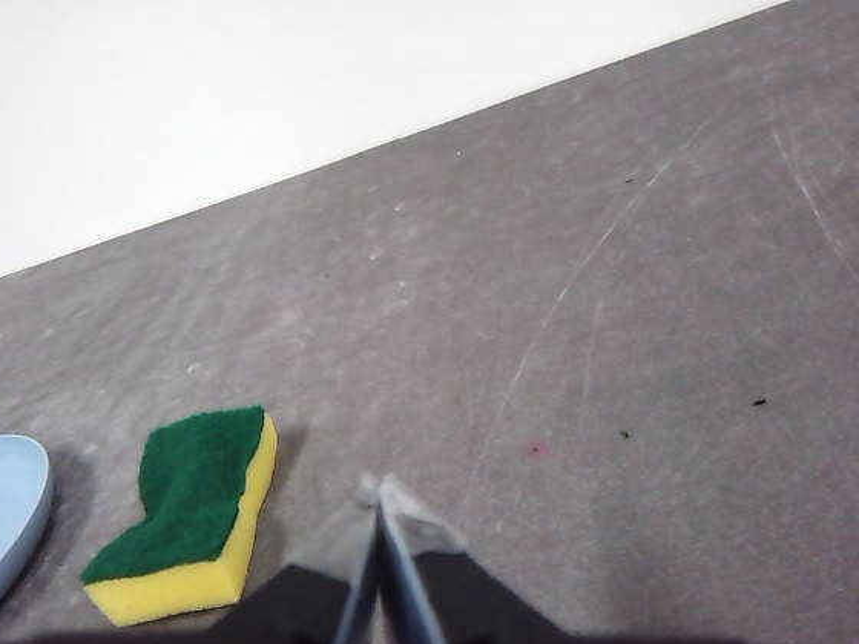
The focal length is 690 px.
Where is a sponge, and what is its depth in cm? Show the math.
Location: (189, 509)
Edge pixels: (143, 621), (249, 406)
Apparent size = √((249 − 143)² + (621 − 406)²) = 240 px
Actual size ≈ 11.0 cm
Distance = focal length × actual size / apparent size = 690 × 11.0 / 240 = 31.6 cm
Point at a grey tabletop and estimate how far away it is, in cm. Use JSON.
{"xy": [614, 305], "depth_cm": 36.0}
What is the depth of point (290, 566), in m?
0.095
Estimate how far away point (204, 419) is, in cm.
34.6
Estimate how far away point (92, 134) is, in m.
0.759
